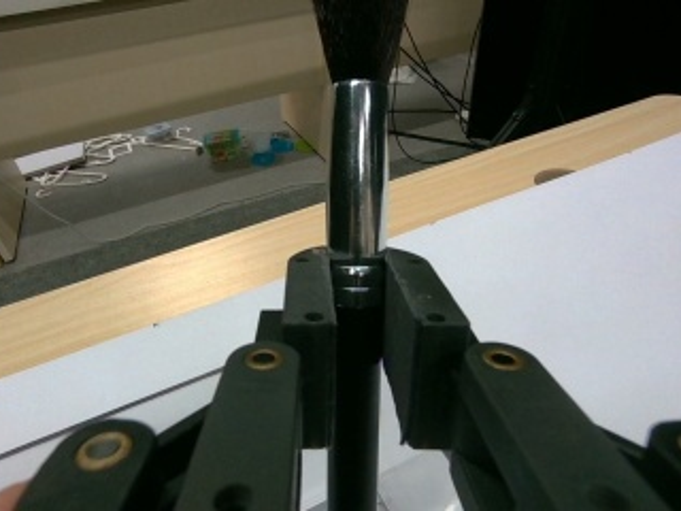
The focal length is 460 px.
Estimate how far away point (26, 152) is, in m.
1.331
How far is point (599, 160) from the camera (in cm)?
41.6
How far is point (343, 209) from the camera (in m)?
0.091
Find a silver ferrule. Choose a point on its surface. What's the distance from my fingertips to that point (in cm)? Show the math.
Where the fingertips would meet: at (356, 286), depth ≈ 11.4 cm
Silver ferrule: at (358, 152), depth ≈ 8.7 cm
Ahead = object depth − fingertip depth = 8.7 − 11.4 = -2.7 cm
Right of the fingertips ≈ -0.2 cm
Down from the fingertips ≈ -2.7 cm
Straight-line distance = √(ahead² + right² + down²) = √((-2.7)² + (-0.2)² + (-2.7)²) = 3.8 cm
